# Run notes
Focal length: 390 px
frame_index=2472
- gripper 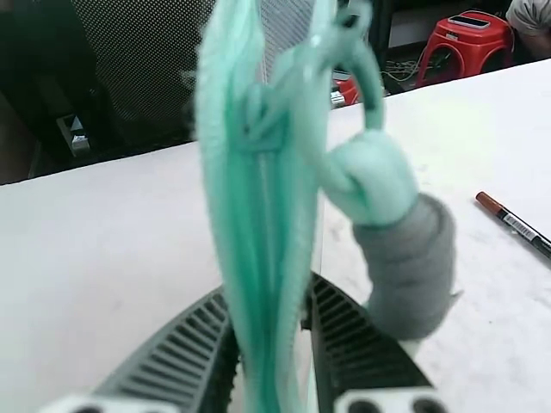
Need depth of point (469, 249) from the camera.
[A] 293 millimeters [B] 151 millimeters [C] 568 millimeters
[A] 293 millimeters
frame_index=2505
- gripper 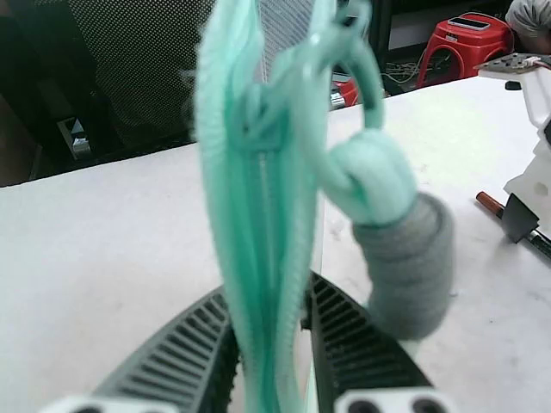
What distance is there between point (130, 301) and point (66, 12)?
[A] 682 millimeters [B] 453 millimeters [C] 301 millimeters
[B] 453 millimeters
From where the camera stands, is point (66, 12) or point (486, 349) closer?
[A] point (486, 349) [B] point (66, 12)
[A] point (486, 349)
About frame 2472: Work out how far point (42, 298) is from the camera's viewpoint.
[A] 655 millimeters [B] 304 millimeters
[B] 304 millimeters
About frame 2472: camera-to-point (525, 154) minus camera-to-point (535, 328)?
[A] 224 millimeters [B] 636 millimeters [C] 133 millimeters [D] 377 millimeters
[C] 133 millimeters
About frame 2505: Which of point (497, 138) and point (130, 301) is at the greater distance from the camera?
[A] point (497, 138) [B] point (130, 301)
[A] point (497, 138)
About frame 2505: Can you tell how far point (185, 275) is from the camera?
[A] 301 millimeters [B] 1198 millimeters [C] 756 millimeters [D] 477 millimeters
[A] 301 millimeters
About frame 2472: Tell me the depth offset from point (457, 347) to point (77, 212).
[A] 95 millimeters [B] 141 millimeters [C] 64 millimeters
[B] 141 millimeters
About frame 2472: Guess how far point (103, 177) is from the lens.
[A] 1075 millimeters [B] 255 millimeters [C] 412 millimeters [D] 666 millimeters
[C] 412 millimeters
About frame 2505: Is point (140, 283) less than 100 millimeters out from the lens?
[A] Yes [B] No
[B] No
